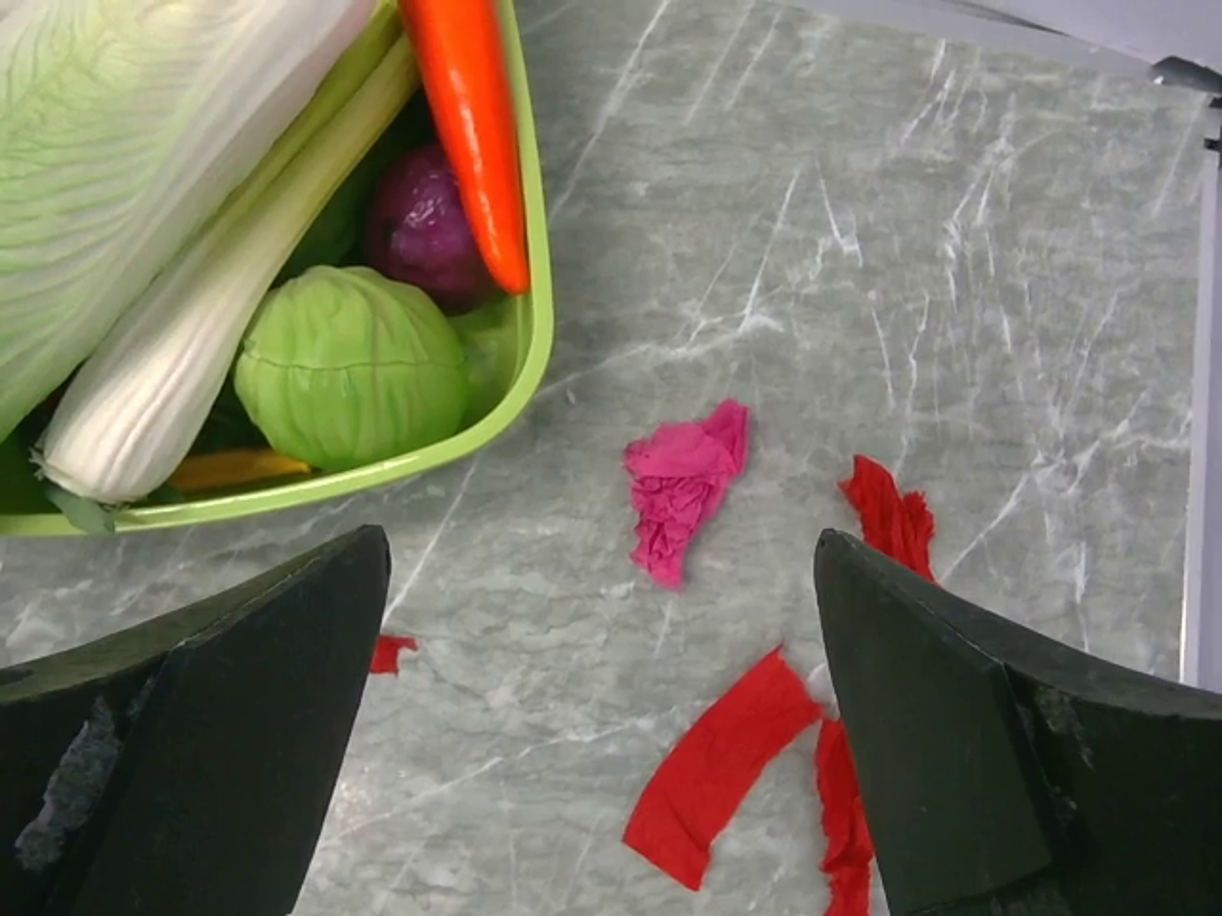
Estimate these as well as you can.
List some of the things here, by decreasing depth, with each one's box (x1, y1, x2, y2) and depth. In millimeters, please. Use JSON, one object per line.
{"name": "red cloth strip", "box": [840, 454, 936, 580], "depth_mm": 380}
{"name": "green plastic bin", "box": [0, 0, 554, 536], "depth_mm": 374}
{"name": "pink cloth", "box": [624, 401, 748, 590], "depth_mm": 370}
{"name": "red cloth strip", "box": [624, 647, 821, 891], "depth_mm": 362}
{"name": "red cloth strip", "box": [815, 719, 874, 916], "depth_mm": 354}
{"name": "orange carrot", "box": [168, 448, 311, 494], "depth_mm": 339}
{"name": "purple onion", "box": [363, 145, 500, 315], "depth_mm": 332}
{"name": "orange carrot", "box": [399, 0, 529, 294], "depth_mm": 309}
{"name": "green cabbage", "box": [235, 267, 470, 471], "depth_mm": 288}
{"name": "green leek", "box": [34, 4, 418, 506], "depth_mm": 279}
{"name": "green cabbage", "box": [0, 0, 374, 441], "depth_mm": 242}

